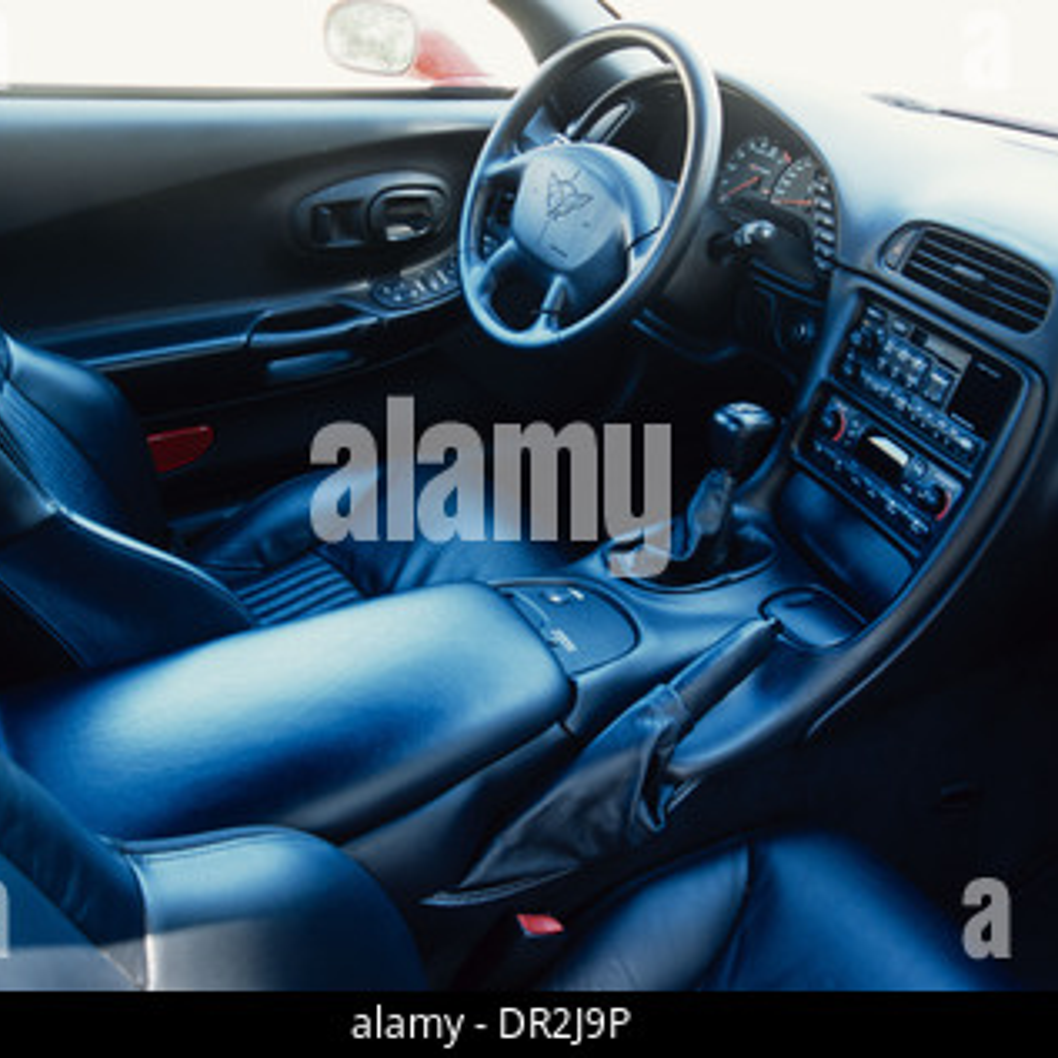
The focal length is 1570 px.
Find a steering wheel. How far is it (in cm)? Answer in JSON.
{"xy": [582, 205], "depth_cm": 155.8}
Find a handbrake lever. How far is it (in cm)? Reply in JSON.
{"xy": [612, 779], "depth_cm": 120.5}
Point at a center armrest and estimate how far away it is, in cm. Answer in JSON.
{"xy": [298, 719], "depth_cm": 110.3}
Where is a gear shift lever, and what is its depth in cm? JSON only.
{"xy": [719, 492], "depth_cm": 152.6}
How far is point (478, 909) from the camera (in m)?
1.191
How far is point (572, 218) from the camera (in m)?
1.565
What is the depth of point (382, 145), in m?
1.950
